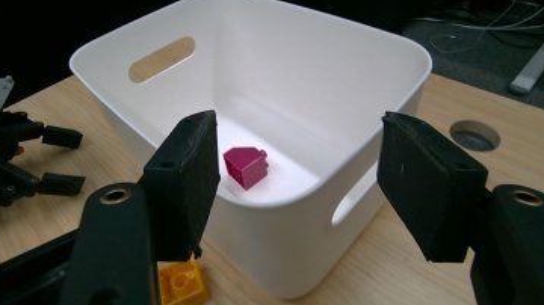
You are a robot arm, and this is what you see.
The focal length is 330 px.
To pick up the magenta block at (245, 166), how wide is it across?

4.1 centimeters

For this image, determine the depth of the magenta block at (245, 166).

31.5 centimeters

